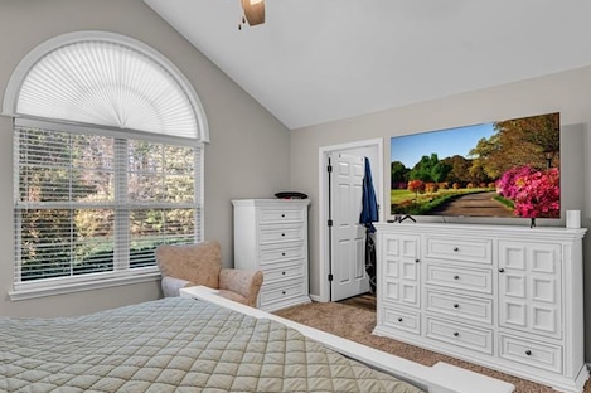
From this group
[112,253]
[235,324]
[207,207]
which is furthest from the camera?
[207,207]

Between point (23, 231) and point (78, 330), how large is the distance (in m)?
2.04

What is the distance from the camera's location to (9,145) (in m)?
2.93

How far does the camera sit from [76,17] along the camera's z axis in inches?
129

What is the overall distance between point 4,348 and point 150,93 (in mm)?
3054

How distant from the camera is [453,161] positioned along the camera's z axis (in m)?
3.42

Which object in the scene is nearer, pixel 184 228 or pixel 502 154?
pixel 502 154

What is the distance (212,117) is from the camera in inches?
166

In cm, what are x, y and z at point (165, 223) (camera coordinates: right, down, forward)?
(-140, 29, 388)

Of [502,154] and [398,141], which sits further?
[398,141]

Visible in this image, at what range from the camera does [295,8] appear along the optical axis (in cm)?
329

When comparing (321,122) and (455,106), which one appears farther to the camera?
(321,122)

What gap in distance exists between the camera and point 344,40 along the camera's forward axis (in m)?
3.43

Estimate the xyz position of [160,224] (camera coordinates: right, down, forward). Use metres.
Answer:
(-1.45, 0.31, 3.85)

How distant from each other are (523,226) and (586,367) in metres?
1.12

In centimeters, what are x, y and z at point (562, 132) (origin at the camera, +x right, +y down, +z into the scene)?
(211, -50, 290)

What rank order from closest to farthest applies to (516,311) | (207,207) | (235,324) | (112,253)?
(235,324) → (516,311) → (112,253) → (207,207)

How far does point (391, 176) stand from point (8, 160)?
3.52 m

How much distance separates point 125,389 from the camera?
3.37ft

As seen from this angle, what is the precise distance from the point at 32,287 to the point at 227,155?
7.60ft

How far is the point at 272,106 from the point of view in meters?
4.74

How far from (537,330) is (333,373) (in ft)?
7.47

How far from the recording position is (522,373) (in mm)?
2687
